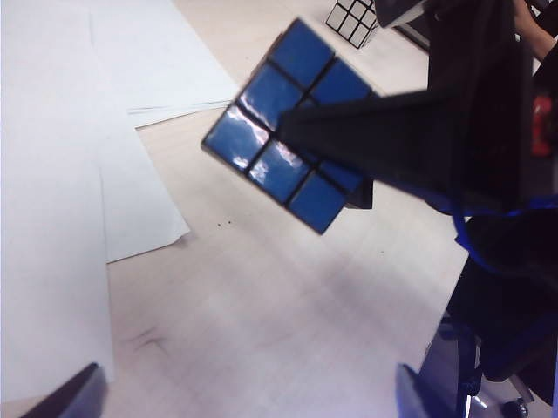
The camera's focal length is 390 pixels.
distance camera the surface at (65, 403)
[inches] The camera is 3.1 in from the surface at (65, 403).
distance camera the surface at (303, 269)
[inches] The camera is 10.9 in from the surface at (303, 269).
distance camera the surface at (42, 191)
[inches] The camera is 8.9 in from the surface at (42, 191).
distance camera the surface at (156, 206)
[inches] The camera is 9.9 in from the surface at (156, 206).
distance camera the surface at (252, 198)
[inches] The camera is 11.5 in from the surface at (252, 198).
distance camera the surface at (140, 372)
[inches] The camera is 7.7 in from the surface at (140, 372).
